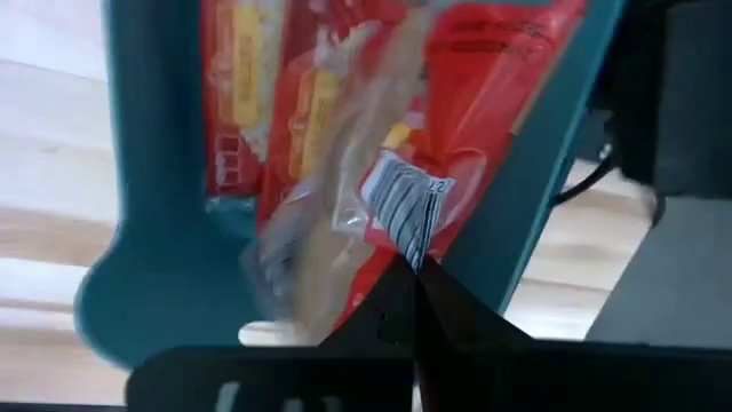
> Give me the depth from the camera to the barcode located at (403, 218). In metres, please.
0.103
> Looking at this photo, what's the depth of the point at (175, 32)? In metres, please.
0.199
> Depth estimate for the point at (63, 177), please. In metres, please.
0.228
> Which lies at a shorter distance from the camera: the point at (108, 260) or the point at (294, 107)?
point at (108, 260)
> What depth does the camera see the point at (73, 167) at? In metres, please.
0.227
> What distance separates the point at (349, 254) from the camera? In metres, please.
0.126
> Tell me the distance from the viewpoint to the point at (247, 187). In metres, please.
0.242
